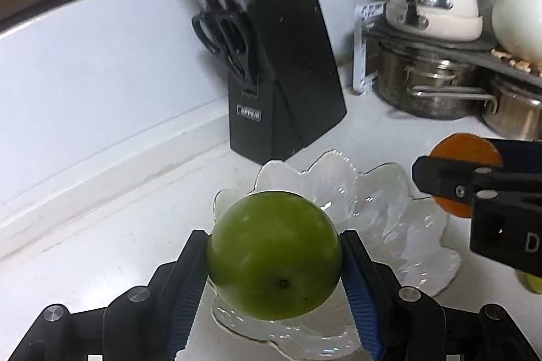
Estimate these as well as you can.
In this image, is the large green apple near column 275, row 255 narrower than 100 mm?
Yes

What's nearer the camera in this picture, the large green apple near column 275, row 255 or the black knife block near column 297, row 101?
large green apple

